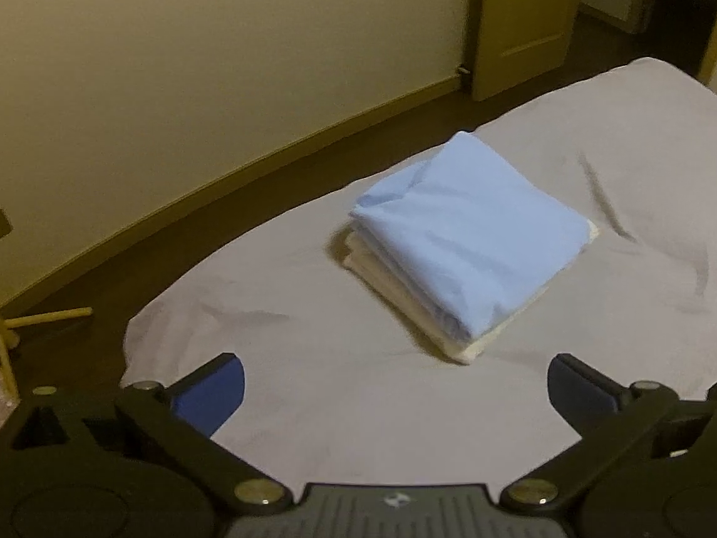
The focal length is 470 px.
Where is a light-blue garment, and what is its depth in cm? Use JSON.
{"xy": [473, 239], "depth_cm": 57.7}
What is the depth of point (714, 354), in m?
0.541
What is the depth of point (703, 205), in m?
0.715
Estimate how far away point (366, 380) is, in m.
0.526
